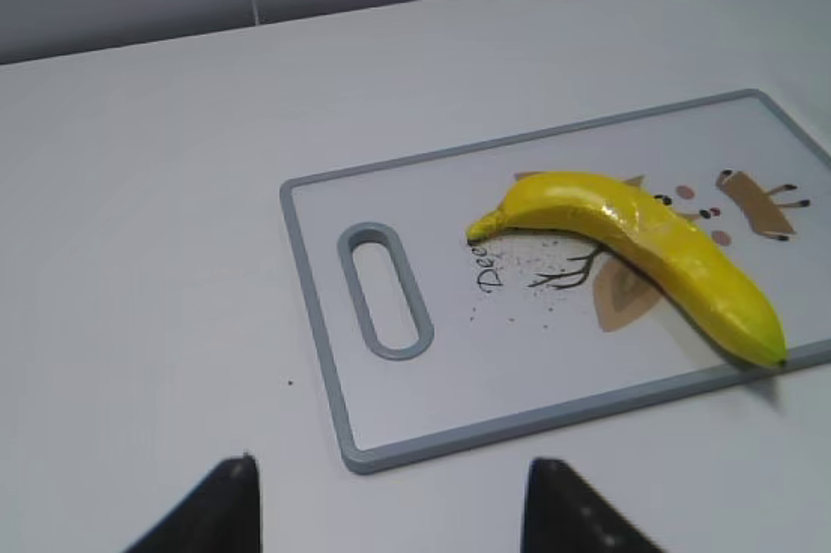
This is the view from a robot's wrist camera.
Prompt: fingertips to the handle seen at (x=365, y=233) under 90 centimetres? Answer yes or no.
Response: yes

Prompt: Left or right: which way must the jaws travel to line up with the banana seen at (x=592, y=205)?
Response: right

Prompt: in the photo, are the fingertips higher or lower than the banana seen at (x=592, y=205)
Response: lower

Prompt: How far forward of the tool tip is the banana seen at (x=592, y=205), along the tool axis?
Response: approximately 34 centimetres

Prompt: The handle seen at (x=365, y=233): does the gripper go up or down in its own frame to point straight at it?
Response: down

